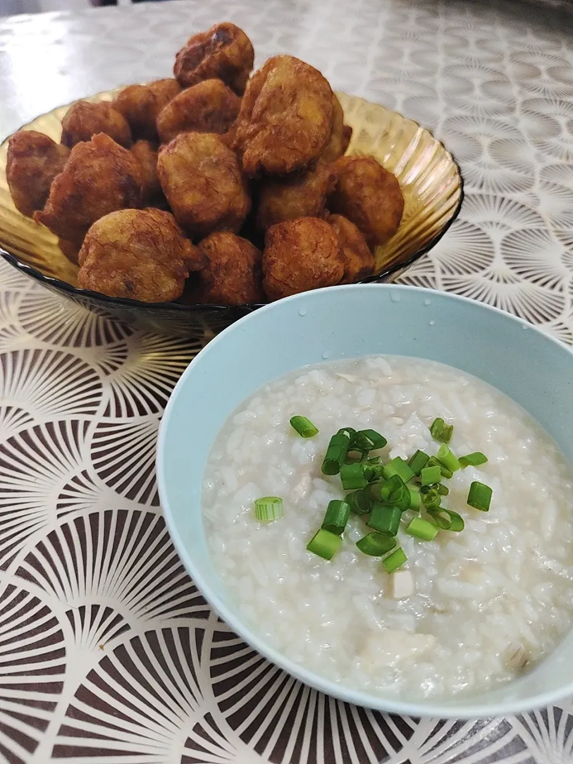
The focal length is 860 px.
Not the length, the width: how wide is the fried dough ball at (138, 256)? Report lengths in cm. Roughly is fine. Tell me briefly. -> Somewhere near 5 cm.
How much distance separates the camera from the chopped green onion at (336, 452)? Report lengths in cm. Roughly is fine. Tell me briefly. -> Roughly 29 cm.
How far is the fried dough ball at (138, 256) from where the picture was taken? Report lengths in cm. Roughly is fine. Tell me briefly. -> It's roughly 33 cm from the lens.
